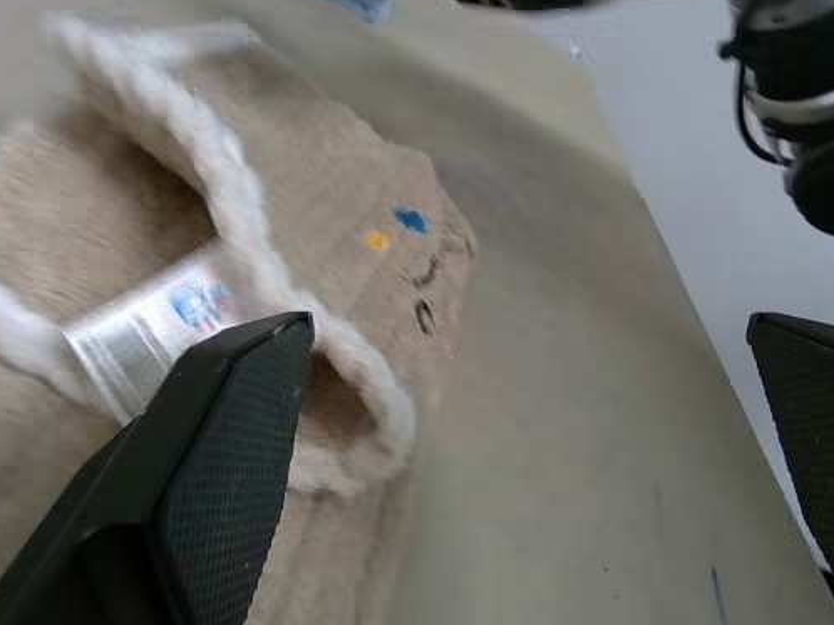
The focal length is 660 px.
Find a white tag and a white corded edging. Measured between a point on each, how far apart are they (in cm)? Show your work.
White tag: pixel (129, 340), depth ≈ 13.3 cm
White corded edging: pixel (129, 61), depth ≈ 14.0 cm
Offset across the image ≈ 6.0 cm
Depth offset = 14.0 - 13.3 = 0.7 cm
Distance = √(offset across the image² + depth offset²) = √(6.0² + 0.7²) = 6.0 cm
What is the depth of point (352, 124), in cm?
25.1
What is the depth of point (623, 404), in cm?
26.2
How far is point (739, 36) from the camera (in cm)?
30.3
